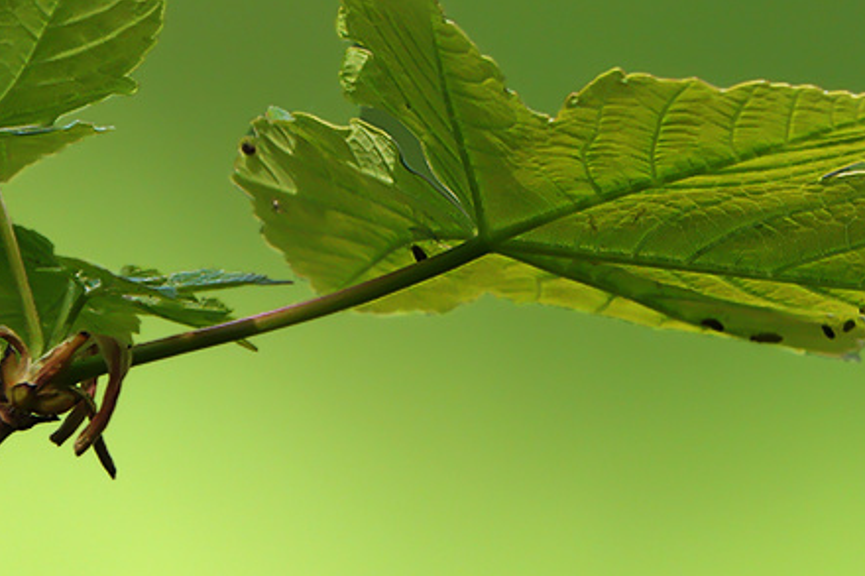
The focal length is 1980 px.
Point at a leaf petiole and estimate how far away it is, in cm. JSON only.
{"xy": [301, 307], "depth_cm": 14.3}
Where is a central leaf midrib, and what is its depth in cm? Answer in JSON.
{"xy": [765, 276], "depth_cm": 15.5}
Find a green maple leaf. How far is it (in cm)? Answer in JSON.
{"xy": [665, 199], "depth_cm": 14.9}
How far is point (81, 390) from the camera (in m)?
0.141
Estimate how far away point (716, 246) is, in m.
0.153
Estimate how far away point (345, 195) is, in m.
0.155
